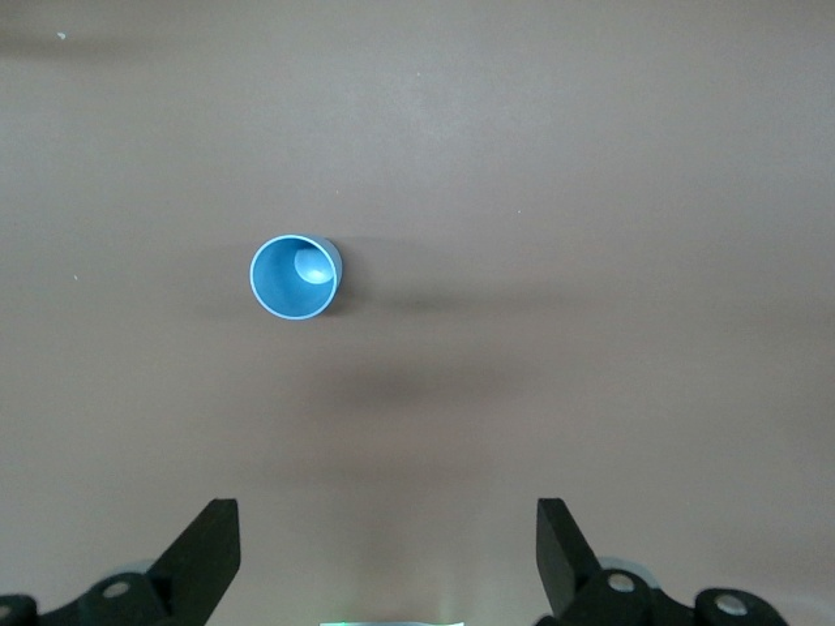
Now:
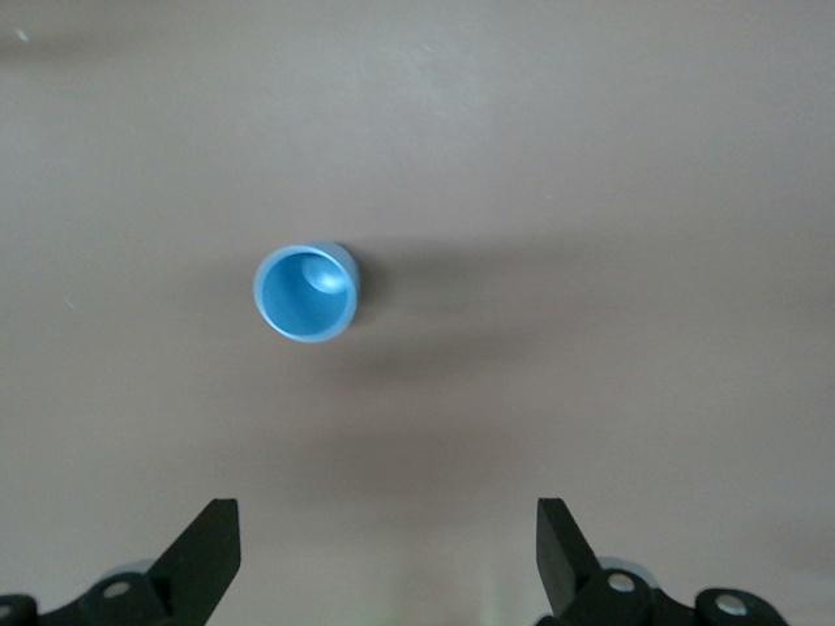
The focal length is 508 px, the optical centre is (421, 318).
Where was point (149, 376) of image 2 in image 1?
[142, 348]
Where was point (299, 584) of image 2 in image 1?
[263, 563]
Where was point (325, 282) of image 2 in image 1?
[313, 274]
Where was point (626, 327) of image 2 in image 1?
[582, 335]
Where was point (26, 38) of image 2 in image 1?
[64, 36]
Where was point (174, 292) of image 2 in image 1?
[174, 272]
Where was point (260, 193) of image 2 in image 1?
[261, 188]
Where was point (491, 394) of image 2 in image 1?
[456, 388]
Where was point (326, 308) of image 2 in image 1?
[313, 293]
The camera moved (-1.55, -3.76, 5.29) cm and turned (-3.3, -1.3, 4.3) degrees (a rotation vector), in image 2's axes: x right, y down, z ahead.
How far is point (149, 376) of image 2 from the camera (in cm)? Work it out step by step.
In image 1: (142, 348)
Lens distortion: small
Corrected for the turn = (142, 348) rotated by (3.3, 1.3, -4.3) degrees = (159, 339)
Parallax in y = 339 - 376 = -37 px
Pixels from centre = 339 - 318 = 21 px
Depth = (focal length · move down - pixels from centre · move ahead) / parallax = (508 · (-3.76) - 21 · 5.29) / (-37) = (-1910.08 - 111.09) / (-37) = -2021.17 / (-37) = 54.6 cm
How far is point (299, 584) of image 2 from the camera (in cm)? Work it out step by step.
In image 1: (263, 563)
Lens distortion: small
Corrected for the turn = (263, 563) rotated by (3.3, 1.3, -4.3) degrees = (297, 537)
Parallax in y = 537 - 584 = -47 px
Pixels from centre = 537 - 318 = 219 px
Depth = (focal length · move down - pixels from centre · move ahead) / parallax = (508 · (-3.76) - 219 · 5.29) / (-47) = (-1910.08 - 1158.51) / (-47) = -3068.59 / (-47) = 65.3 cm
